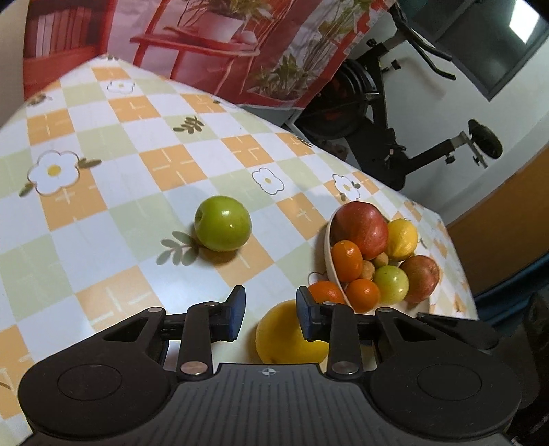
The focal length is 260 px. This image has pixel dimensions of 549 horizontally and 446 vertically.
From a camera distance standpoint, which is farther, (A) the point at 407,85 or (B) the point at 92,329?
(A) the point at 407,85

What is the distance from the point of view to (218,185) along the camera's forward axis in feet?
0.849

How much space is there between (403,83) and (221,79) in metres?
1.062

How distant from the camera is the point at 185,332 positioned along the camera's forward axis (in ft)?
0.258

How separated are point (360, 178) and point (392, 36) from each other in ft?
3.558

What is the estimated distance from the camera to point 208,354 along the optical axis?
6.9 cm

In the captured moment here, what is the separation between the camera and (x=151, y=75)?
31.7 cm

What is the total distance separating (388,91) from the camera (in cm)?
122.0

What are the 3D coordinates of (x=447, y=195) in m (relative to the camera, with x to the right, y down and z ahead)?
(1.023, -0.209, 1.211)

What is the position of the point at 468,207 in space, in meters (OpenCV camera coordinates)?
(1.133, -0.142, 1.132)

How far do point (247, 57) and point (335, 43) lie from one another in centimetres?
43.6

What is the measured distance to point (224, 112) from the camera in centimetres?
34.1

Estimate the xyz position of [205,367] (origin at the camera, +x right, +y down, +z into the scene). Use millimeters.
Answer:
(-18, 37, 63)

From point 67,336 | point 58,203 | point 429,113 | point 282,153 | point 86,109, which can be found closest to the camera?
point 67,336

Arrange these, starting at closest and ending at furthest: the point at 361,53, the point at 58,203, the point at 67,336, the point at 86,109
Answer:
the point at 67,336
the point at 58,203
the point at 86,109
the point at 361,53

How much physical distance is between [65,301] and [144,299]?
61 millimetres

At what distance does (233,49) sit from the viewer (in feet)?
2.131

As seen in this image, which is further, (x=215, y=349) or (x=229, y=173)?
(x=229, y=173)

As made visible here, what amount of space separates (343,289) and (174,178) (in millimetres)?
201

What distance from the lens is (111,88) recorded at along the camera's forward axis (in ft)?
0.834

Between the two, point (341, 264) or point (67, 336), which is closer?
point (67, 336)

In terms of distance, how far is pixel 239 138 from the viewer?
322 millimetres

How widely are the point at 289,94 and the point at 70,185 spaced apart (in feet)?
3.564
